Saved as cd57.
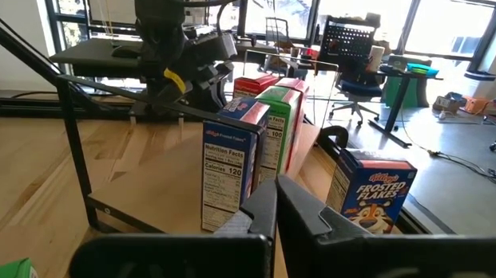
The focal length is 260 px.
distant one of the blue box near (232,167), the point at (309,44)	The point at (309,44)
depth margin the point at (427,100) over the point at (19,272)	3.6 metres
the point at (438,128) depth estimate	3.5 metres
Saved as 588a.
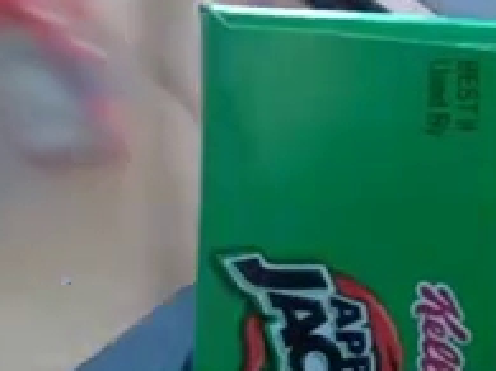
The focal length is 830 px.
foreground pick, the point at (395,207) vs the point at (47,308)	The point at (395,207)
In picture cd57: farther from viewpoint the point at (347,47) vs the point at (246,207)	The point at (347,47)
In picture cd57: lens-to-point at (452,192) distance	2.1 metres
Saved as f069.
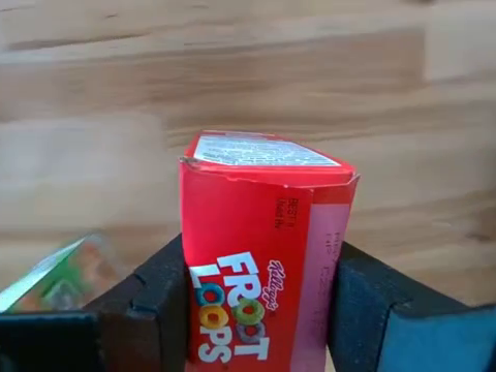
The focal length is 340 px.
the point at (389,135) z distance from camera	0.2 metres
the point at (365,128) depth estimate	0.2 metres
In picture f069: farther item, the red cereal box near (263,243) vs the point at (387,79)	The point at (387,79)
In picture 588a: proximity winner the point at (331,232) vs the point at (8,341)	The point at (331,232)
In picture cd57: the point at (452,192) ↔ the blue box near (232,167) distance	2.5 metres
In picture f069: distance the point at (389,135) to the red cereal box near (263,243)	0.2 metres
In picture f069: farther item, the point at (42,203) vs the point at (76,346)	The point at (42,203)
